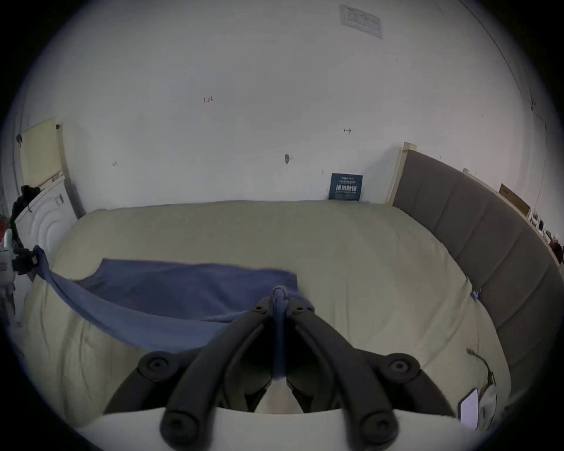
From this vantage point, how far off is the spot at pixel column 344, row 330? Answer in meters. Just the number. 0.272
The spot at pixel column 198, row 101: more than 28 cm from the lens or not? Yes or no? Yes
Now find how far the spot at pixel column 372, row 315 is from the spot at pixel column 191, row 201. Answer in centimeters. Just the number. 89.5
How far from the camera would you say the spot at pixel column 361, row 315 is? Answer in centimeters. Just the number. 29.4
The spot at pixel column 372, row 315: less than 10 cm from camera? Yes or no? No
